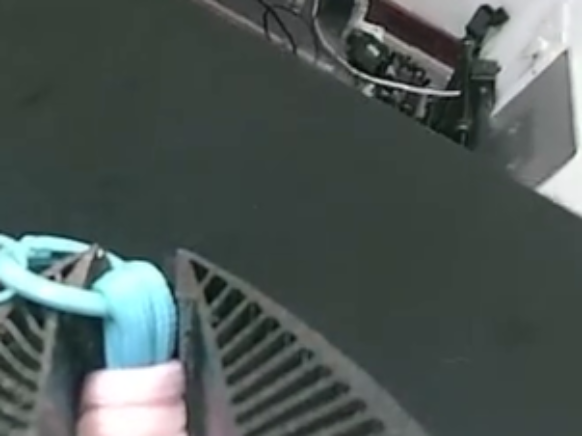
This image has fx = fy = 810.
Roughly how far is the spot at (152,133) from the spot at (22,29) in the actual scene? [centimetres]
about 8.3 cm
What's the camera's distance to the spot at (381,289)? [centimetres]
about 38.2 cm
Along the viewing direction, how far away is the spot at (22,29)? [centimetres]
about 37.4 cm
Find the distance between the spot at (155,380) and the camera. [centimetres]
about 11.7 cm
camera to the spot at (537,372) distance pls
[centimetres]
about 39.6 cm
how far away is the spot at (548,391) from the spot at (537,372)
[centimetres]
about 0.9 cm
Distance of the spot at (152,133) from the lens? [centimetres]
about 37.3 cm
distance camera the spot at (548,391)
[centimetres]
about 39.3 cm
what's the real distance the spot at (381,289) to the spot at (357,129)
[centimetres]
about 9.3 cm
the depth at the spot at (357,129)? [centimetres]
about 43.1 cm
